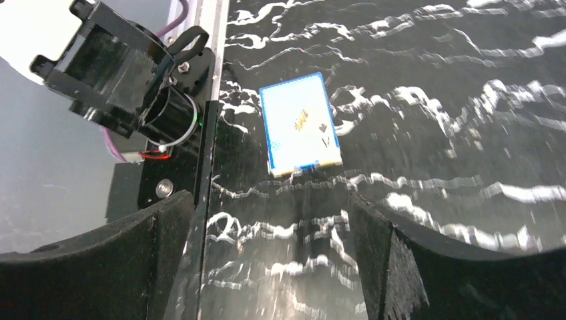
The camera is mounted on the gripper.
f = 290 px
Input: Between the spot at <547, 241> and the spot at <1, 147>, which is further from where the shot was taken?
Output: spot at <1, 147>
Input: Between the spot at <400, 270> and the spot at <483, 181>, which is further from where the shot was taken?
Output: spot at <483, 181>
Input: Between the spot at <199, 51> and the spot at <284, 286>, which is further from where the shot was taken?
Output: spot at <199, 51>
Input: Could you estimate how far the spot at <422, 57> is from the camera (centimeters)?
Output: 28.9
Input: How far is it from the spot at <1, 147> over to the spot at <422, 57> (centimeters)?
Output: 55.1
